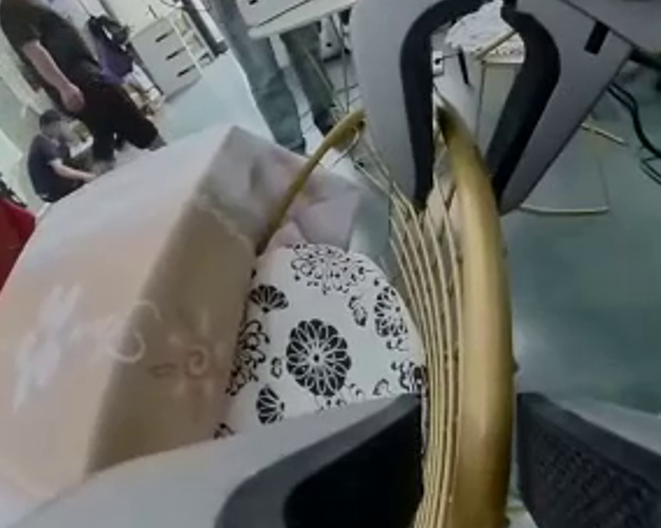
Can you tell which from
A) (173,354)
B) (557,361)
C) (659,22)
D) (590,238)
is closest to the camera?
(659,22)

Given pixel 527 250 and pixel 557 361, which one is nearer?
pixel 557 361

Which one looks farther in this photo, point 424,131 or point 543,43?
point 424,131

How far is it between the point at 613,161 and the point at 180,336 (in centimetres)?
117.3

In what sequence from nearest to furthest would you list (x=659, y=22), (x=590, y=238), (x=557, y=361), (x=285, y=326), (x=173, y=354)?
(x=659, y=22)
(x=173, y=354)
(x=285, y=326)
(x=557, y=361)
(x=590, y=238)

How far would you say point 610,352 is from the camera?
605 mm

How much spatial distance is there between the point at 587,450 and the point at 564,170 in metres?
1.115

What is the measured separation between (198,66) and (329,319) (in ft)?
14.122

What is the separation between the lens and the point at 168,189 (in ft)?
1.467

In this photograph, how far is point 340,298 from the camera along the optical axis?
0.440 m

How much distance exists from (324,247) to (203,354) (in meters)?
0.195

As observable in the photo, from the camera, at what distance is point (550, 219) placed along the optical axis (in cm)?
84.8

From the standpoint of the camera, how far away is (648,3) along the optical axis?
0.063m

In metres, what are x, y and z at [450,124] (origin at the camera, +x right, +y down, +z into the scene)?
(0.051, -0.064, 0.145)

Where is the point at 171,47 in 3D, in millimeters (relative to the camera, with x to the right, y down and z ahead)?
(-1916, -2262, 3634)

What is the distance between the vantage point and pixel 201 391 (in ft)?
1.272

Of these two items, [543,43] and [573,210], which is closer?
[543,43]

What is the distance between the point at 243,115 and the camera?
2.412 meters

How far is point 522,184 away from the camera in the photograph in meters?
0.129

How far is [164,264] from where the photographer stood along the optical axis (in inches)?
14.51

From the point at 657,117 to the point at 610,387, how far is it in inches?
39.27

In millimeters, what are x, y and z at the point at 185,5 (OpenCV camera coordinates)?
(-1760, -2618, 3361)

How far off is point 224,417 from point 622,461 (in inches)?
19.01
